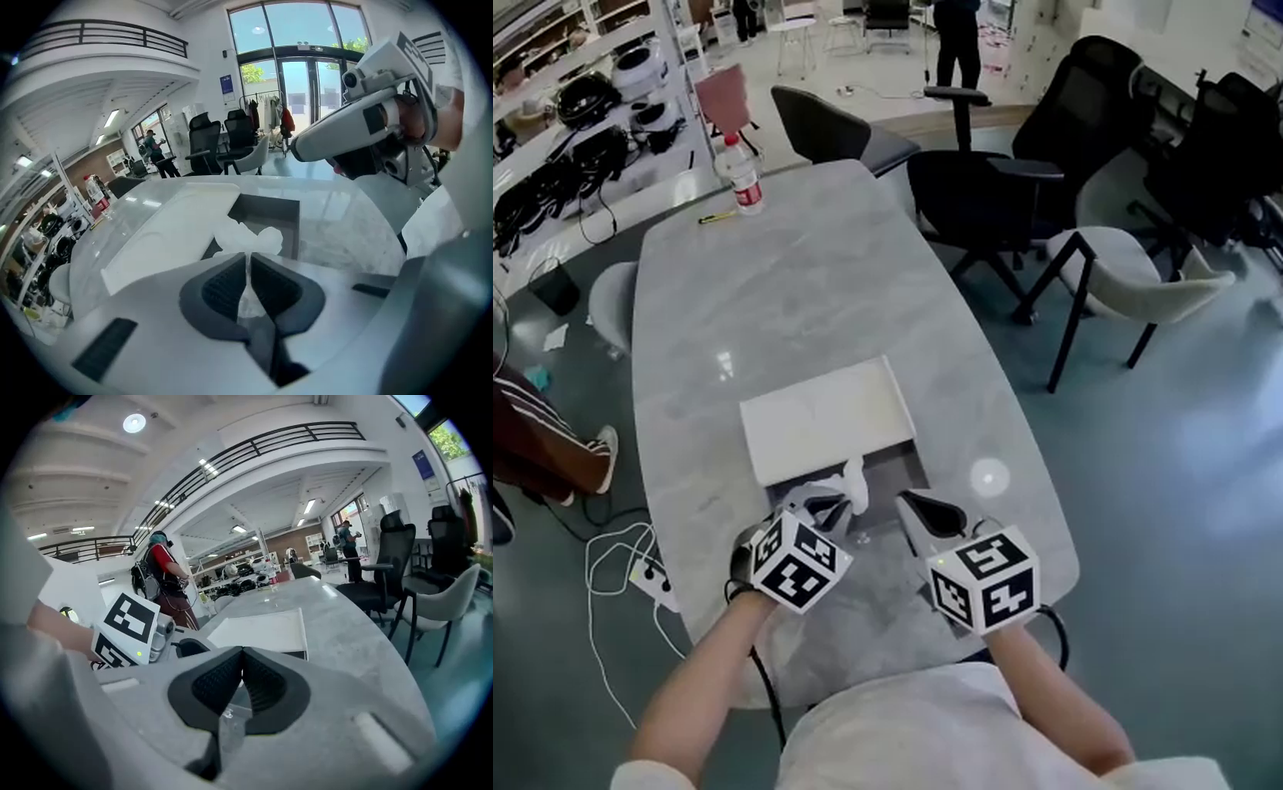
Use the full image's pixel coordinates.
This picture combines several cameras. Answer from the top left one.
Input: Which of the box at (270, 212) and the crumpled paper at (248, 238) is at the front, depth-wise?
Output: Looks like the crumpled paper.
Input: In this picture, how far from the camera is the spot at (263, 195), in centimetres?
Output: The depth is 31.8 centimetres.
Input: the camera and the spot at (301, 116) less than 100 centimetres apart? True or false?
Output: false
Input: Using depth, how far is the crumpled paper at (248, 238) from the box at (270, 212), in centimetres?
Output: ~11.1 centimetres
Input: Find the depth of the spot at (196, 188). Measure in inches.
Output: It's roughly 9.5 inches from the lens.
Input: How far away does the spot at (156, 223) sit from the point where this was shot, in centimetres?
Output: Roughly 16.6 centimetres from the viewpoint.
